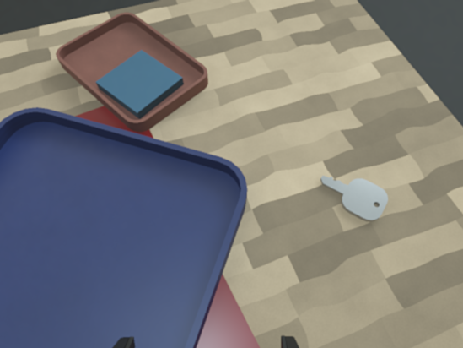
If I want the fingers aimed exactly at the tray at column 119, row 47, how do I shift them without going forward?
Left: 3.5 inches, up: 5.2 inches
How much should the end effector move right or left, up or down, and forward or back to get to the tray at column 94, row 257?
Left: 2.9 inches, up: 0.3 inches, forward: 2.4 inches
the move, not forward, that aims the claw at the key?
Right: 3.7 inches, up: 1.3 inches
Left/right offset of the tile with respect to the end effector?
Left: 2.5 inches
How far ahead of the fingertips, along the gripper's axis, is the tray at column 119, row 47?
Around 7.6 inches
